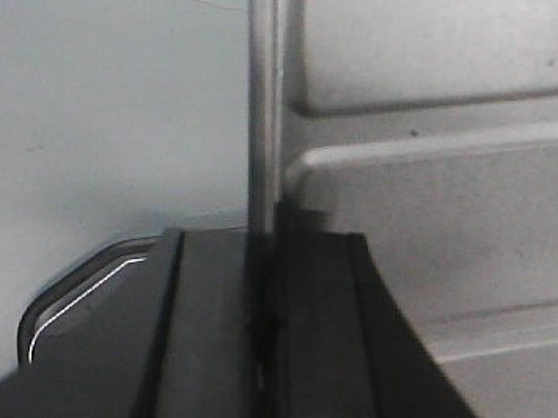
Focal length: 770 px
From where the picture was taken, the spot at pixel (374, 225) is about 15 centimeters away.
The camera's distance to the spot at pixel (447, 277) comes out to 16 centimeters.
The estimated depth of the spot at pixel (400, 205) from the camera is 15 centimeters.
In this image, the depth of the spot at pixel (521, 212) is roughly 16 centimeters.
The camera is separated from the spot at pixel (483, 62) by 14 centimeters.
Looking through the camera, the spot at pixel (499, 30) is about 14 centimeters away.
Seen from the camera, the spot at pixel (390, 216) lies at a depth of 15 centimeters.
